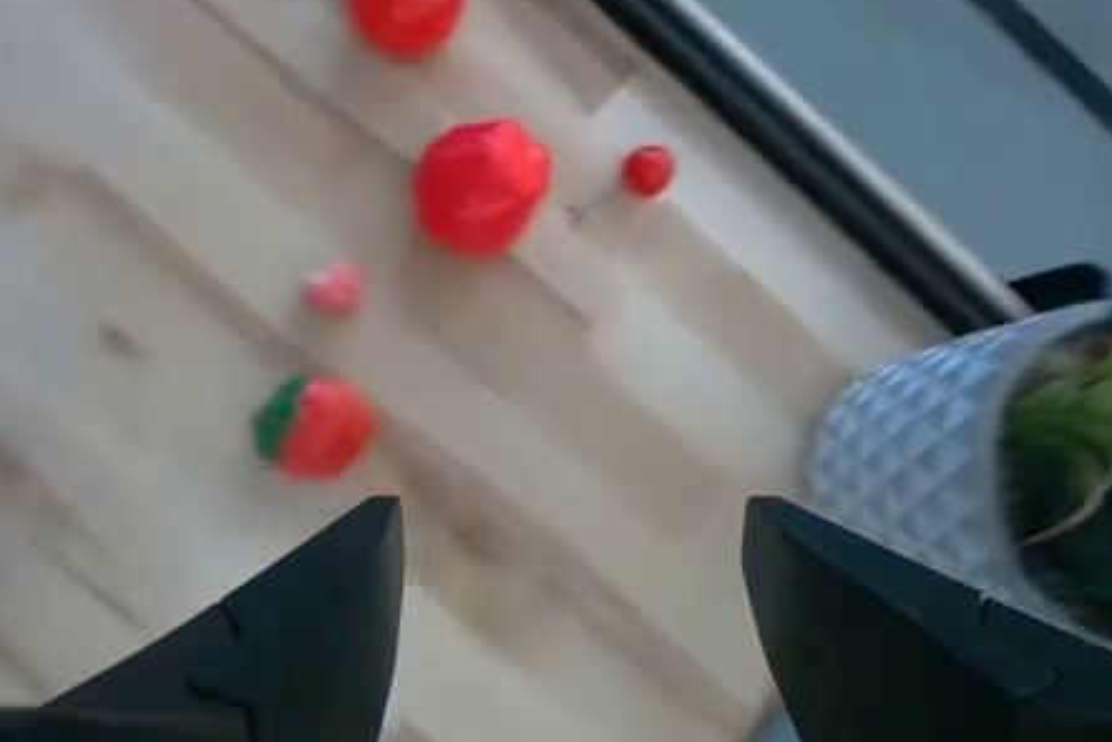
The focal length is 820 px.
The z-distance from the camera to the potted plant is 12.1 in.
The strawberry is approximately 1.7 in in width.
